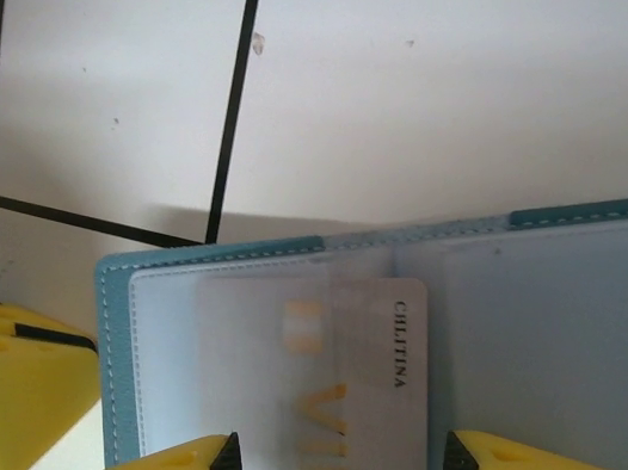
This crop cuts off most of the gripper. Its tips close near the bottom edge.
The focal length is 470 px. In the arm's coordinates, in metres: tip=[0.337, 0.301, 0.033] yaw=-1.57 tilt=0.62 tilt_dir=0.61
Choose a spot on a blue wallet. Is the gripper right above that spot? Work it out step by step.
Blue wallet: pixel (583, 339)
Going straight down, the gripper lands at: (352, 448)
Gap right in the image ≈ 0.045 m
Gap up in the image ≈ 0.022 m
Image right, in the arm's axes = (cos(yaw), sin(yaw)) = (cos(-1.57), sin(-1.57)) = (0.001, -1.000)
Image up, in the arm's axes = (-sin(yaw), cos(yaw)) = (1.000, 0.001)
Move = gap right * image right + gap up * image up = 0.045 * (0.001, -1.000) + 0.022 * (1.000, 0.001) = (0.022, -0.045) m
Target = tip + move = (0.337, 0.301) + (0.022, -0.045) = (0.359, 0.256) m
Length of the move = sqrt(0.022^2 + (-0.045)^2) = 0.050 m
Lined up (within 0.02 m)? 0.050 >= 0.02, so no
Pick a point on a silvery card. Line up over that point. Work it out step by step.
Silvery card: pixel (362, 387)
Going straight down, the gripper lands at: (352, 448)
Gap right in the image ≈ 0.002 m
Gap up in the image ≈ 0.013 m
Image right, in the arm's axes = (cos(yaw), sin(yaw)) = (cos(-1.57), sin(-1.57)) = (0.001, -1.000)
Image up, in the arm's axes = (-sin(yaw), cos(yaw)) = (1.000, 0.001)
Move = gap right * image right + gap up * image up = 0.002 * (0.001, -1.000) + 0.013 * (1.000, 0.001) = (0.013, -0.002) m
Target = tip + move = (0.337, 0.301) + (0.013, -0.002) = (0.350, 0.299) m
Length of the move = sqrt(0.013^2 + (-0.002)^2) = 0.013 m
Lined up already (within 0.02 m)? 0.013 < 0.02, so yes
